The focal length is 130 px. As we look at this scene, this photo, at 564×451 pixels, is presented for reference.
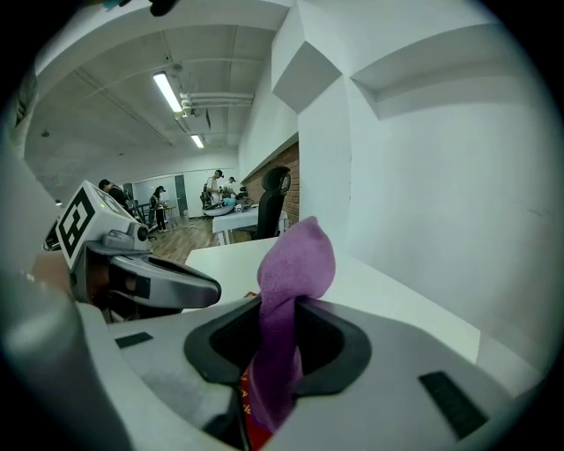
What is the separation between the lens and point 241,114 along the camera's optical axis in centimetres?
255.0

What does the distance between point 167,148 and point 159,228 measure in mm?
2860

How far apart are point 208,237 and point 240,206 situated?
1812mm

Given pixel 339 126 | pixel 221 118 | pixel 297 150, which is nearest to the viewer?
pixel 339 126

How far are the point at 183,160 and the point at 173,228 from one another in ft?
7.825

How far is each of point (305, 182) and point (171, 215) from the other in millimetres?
4980

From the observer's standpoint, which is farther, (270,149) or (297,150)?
(270,149)

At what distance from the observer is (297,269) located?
97mm

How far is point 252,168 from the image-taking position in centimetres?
239.5

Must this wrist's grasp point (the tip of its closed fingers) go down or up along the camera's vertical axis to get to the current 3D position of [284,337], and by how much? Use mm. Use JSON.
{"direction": "down", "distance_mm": 34}

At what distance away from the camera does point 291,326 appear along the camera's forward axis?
3.52 inches

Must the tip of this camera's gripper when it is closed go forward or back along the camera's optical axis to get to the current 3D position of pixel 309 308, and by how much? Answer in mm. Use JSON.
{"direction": "back", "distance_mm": 28}

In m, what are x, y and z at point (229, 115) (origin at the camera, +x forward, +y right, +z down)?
(2.560, -1.274, -2.767)

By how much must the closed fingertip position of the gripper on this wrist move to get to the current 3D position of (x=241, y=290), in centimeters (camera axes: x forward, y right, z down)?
(22.0, -9.8, 11.2)

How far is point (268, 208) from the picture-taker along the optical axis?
2.451ft

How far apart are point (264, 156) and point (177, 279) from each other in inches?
69.68

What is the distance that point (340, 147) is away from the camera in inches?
17.19

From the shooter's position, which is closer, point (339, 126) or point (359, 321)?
point (359, 321)

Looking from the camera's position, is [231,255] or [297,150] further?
[297,150]

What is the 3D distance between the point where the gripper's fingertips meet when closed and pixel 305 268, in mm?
35

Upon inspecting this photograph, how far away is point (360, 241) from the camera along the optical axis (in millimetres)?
511

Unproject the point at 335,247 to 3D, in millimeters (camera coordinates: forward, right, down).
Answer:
(551, 234, 82)

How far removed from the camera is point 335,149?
1.519 feet

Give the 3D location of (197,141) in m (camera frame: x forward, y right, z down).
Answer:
(3.248, -2.566, -2.674)

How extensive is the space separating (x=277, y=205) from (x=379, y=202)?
60.0cm

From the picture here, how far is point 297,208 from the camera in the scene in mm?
1275

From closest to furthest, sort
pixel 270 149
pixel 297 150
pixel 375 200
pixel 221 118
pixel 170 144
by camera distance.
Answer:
pixel 375 200 → pixel 297 150 → pixel 270 149 → pixel 221 118 → pixel 170 144
